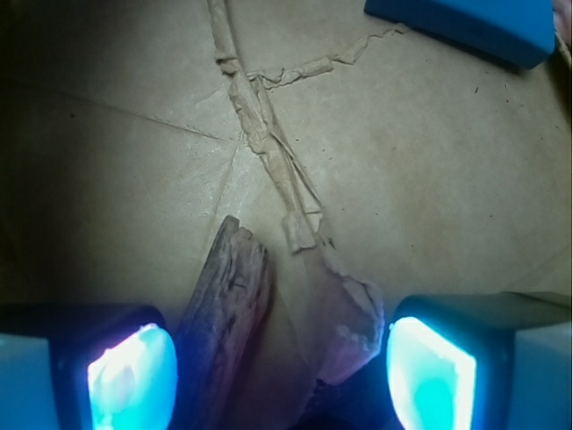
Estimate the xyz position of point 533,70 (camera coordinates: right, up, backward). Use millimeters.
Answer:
(94, 54, -95)

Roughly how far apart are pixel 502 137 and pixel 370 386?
92 millimetres

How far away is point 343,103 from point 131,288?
8.8 centimetres

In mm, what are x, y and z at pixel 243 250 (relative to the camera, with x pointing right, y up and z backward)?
(-8, -9, -85)

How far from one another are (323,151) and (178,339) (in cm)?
7.1

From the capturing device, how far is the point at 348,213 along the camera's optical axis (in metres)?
0.092

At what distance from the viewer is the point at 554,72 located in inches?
3.72

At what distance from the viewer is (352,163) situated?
9.3 centimetres

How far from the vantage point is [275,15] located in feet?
0.303

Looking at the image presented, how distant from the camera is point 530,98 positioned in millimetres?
95

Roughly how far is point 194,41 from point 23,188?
71mm

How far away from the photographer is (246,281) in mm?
83

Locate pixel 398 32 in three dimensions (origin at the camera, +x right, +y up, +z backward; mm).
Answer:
(42, 62, -94)

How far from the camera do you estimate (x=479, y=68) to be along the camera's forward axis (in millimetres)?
95

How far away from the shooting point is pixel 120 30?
8.8 centimetres

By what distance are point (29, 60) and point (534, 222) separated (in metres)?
0.177

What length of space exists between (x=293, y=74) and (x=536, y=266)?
4.04 inches

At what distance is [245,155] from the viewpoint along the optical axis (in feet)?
0.295
